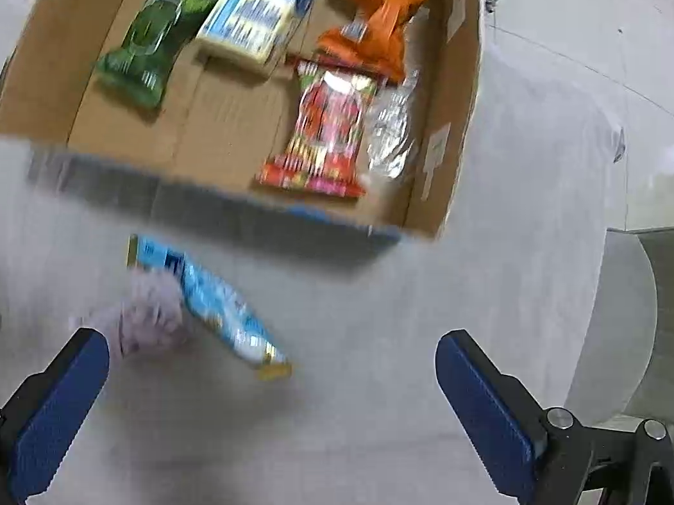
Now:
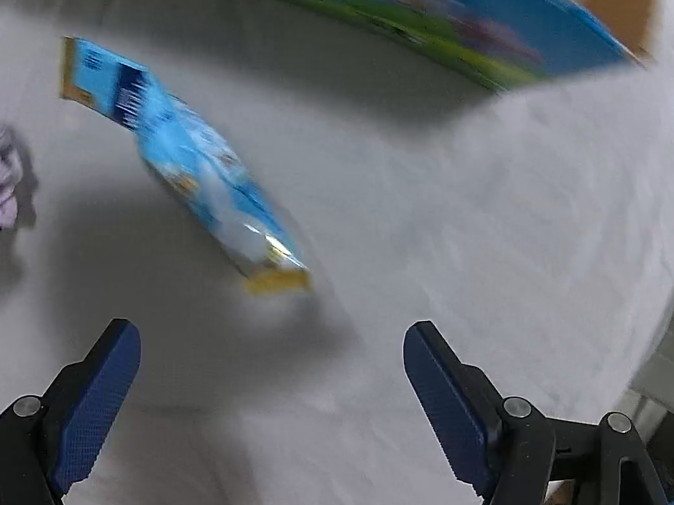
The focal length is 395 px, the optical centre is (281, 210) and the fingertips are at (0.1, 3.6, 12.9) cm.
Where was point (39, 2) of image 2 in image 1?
[99, 197]
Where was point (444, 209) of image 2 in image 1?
[374, 318]
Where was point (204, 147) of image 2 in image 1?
[224, 298]
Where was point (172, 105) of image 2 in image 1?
[203, 274]
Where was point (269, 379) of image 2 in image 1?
[268, 435]
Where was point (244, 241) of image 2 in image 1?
[252, 350]
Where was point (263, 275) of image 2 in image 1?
[265, 368]
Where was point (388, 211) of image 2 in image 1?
[337, 323]
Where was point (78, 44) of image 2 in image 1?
[139, 239]
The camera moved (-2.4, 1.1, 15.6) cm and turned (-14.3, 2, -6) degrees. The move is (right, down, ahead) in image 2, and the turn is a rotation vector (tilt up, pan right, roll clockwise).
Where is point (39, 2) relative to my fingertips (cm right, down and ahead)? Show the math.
Match in image 1: (99, 197)
Lens distortion: too large to triangulate
Depth ≈ 16.5 cm
Right of the camera ≈ -13.4 cm
Down from the camera ≈ -11.6 cm
From the fingertips = (right, down, depth) − fingertips = (-13.4, -11.6, 16.5) − (0.1, 3.6, 12.9) = (-13.5, -15.2, 3.6) cm
Between the fingers? no
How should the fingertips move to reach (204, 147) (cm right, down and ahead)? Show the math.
Match in image 1: (224, 298)
Lens distortion: too large to triangulate
Depth ≈ 16.3 cm
Right of the camera = (x − centre x) × depth ÷ focal length = (204 − 281) × 16.3 ÷ 395 = -3.2 cm
Down from the camera = (y − centre y) × depth ÷ focal length = (147 − 210) × 16.3 ÷ 395 = -2.6 cm
From the fingertips = (right, down, depth) − fingertips = (-3.2, -2.6, 16.3) − (0.1, 3.6, 12.9) = (-3.3, -6.2, 3.4) cm
Between the fingers? no
